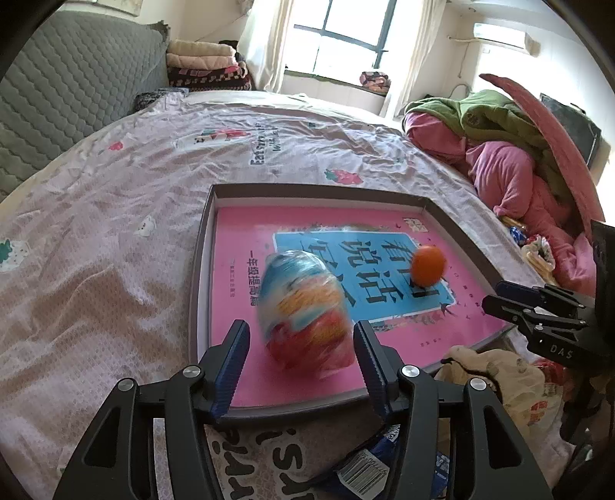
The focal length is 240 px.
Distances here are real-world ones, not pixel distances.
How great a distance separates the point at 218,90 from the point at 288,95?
1.508 ft

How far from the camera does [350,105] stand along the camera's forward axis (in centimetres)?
237.4

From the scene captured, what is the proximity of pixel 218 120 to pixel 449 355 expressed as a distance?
2.124 feet

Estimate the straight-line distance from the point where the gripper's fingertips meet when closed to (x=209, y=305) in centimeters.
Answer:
7.4

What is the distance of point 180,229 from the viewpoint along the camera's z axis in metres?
0.214

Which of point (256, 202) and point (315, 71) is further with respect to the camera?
point (315, 71)

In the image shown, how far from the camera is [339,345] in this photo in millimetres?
112

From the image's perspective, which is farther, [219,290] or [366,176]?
[366,176]

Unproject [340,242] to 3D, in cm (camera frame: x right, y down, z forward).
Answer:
(3.8, -2.2, 24.3)

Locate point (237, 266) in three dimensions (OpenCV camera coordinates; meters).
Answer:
(-0.056, 0.002, 0.196)

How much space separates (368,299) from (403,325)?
0.124ft

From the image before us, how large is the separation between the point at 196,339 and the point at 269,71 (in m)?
2.586

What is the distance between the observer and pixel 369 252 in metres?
0.240

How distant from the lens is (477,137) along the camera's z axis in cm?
60.0

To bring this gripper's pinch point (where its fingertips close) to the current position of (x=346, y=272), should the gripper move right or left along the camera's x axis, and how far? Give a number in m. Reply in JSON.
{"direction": "right", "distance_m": 0.038}

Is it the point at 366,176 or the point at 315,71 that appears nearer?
the point at 366,176

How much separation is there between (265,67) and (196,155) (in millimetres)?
2272

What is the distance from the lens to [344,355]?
4.56 inches

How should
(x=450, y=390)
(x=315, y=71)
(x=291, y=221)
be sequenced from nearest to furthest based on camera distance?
(x=450, y=390), (x=291, y=221), (x=315, y=71)

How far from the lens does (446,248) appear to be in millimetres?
274

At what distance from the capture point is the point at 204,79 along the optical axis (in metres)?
1.178

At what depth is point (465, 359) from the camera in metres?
0.088

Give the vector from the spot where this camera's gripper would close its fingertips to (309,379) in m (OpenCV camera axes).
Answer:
(0.004, 0.038, 0.007)

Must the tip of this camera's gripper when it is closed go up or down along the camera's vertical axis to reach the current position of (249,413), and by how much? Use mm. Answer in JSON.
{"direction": "down", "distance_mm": 35}

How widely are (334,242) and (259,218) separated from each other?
8.4cm

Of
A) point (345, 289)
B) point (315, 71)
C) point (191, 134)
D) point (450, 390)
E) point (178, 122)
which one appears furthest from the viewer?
point (315, 71)

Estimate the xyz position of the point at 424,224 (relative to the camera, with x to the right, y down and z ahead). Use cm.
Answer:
(17.3, -5.7, 30.7)
